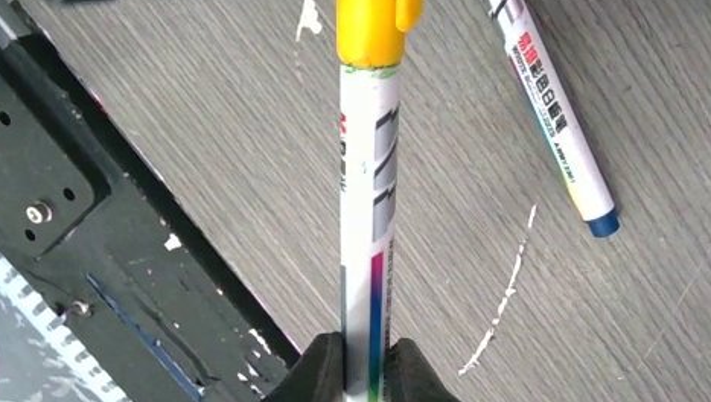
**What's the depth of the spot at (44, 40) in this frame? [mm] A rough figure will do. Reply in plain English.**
That's 281 millimeters.

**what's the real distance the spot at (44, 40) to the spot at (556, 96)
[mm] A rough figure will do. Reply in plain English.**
~209 millimeters

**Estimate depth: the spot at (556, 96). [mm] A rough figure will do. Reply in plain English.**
191 millimeters, roughly.

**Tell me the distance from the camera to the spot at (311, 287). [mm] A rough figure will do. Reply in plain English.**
269 millimeters.

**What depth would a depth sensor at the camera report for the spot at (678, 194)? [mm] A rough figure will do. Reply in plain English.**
The depth is 197 millimeters.

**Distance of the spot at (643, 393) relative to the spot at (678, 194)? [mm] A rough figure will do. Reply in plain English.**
Approximately 78 millimeters.

